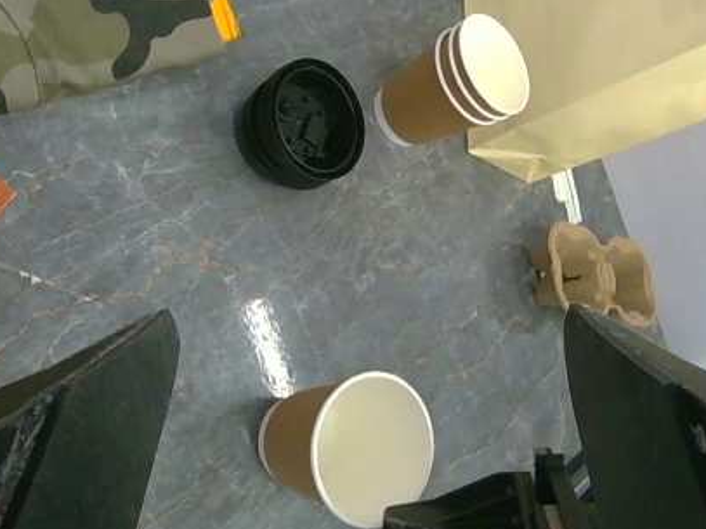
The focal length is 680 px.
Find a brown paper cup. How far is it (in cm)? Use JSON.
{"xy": [353, 444], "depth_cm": 43.6}
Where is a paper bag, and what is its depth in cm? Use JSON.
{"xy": [637, 9], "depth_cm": 59.0}
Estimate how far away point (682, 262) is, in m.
0.901
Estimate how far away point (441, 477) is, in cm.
56.6
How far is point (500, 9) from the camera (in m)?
0.724
